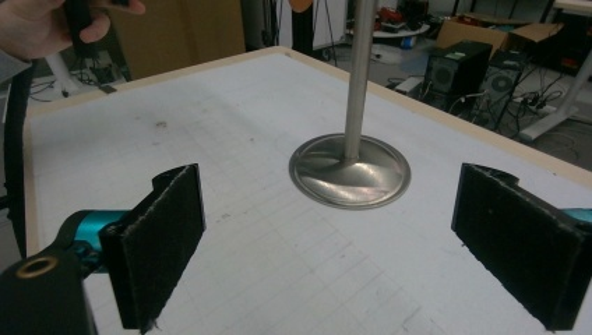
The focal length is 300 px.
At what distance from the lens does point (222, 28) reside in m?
2.047

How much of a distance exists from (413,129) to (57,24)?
0.464 meters

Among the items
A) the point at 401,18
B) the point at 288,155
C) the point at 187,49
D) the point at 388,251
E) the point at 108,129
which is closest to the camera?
the point at 388,251

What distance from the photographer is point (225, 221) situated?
0.308 m

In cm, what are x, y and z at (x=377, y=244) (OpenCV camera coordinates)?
(7.7, 7.1, 28.0)

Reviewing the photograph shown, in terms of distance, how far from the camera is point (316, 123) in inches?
18.17

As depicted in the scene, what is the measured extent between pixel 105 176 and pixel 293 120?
26.8cm

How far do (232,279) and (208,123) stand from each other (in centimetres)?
28.5

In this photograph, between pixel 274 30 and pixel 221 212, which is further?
pixel 274 30

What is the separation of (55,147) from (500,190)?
0.536m

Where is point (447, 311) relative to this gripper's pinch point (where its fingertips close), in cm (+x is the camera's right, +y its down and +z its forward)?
(10.6, 10.0, 11.5)

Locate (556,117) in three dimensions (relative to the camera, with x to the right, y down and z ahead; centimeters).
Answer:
(137.9, -26.5, 158.5)

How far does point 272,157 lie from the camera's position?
0.396 meters

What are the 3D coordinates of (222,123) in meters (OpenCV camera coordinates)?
(-0.112, -0.070, 0.471)

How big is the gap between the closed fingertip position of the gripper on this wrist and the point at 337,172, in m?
0.248

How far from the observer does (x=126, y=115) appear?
0.508 meters

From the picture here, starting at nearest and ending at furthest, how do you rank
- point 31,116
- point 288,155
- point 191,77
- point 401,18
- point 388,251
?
point 388,251
point 288,155
point 31,116
point 191,77
point 401,18

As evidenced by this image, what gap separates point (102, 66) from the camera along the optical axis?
6.918 ft

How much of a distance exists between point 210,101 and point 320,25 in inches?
84.12

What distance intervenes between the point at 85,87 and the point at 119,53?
1.280 ft

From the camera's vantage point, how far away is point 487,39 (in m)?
2.196

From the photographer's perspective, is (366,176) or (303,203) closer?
(303,203)

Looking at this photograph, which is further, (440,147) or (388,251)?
(440,147)

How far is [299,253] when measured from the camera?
0.902 feet

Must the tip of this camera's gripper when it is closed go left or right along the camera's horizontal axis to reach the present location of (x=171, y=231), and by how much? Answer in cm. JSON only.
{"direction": "left", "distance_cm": 4.0}

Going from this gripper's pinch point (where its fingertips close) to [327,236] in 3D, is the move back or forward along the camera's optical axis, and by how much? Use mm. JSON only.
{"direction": "forward", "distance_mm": 177}

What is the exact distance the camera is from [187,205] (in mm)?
86
